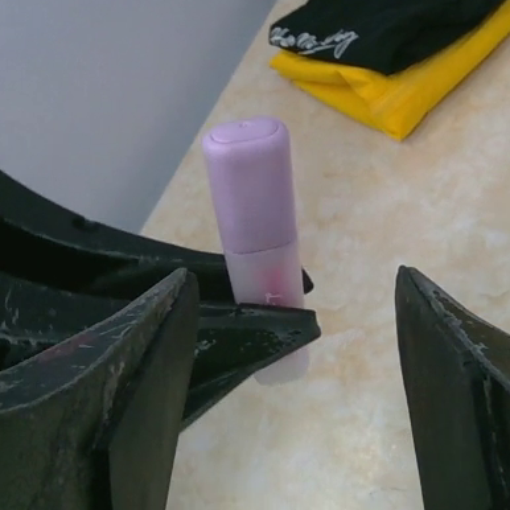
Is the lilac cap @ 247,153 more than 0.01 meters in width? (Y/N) Y
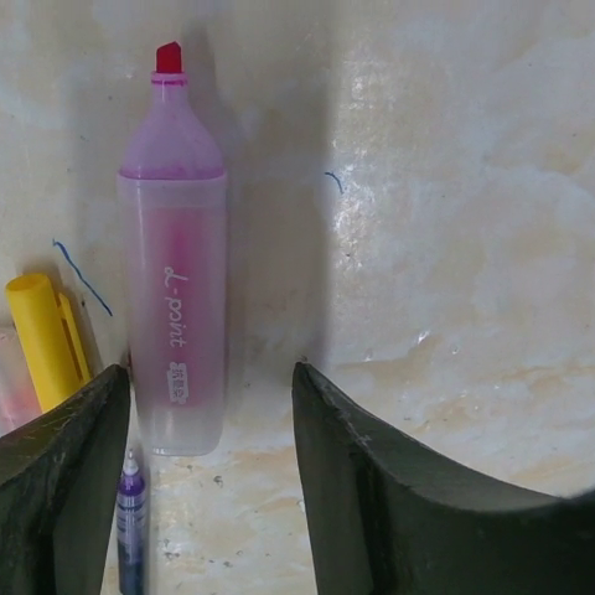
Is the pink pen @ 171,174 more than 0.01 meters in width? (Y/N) Y
